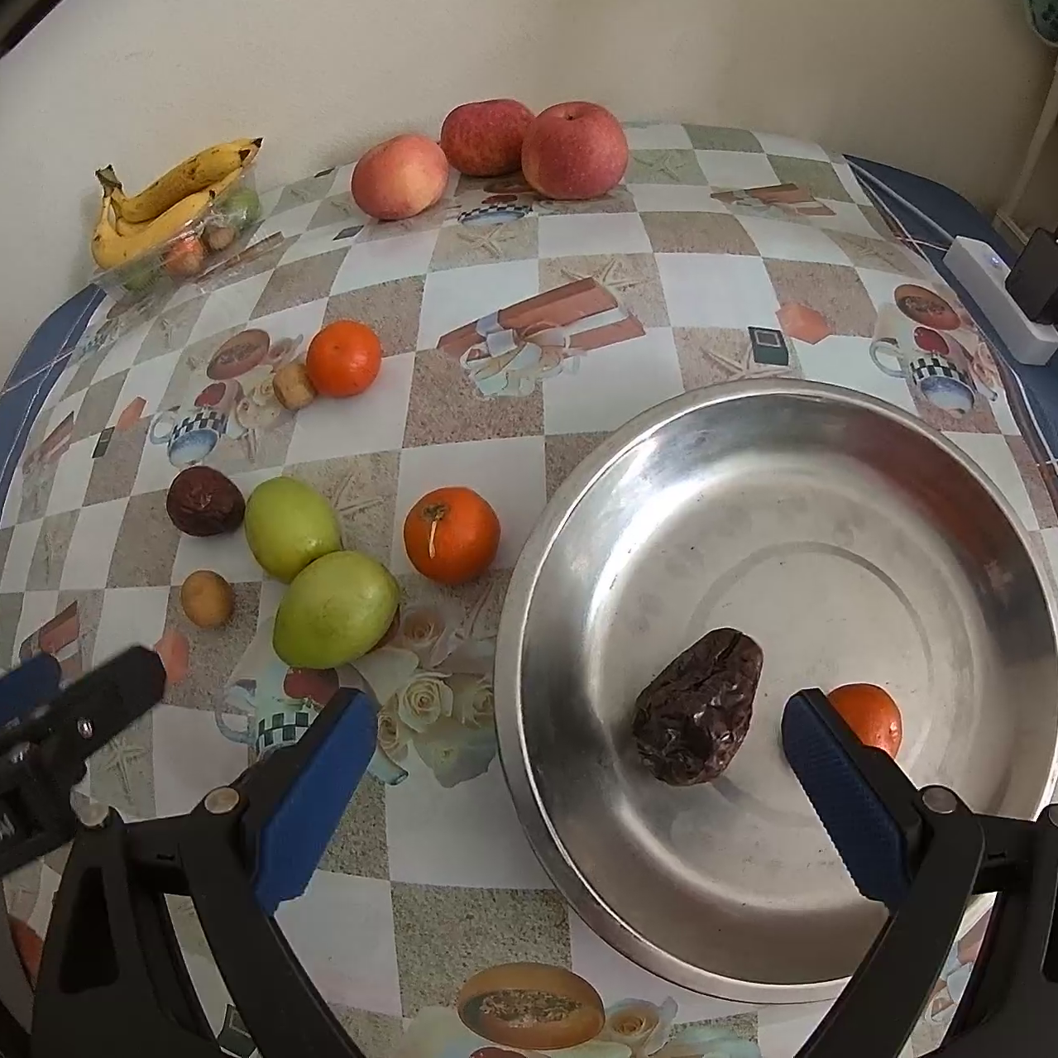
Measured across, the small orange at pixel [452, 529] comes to 0.03 m.
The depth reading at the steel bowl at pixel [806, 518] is 0.20 m.
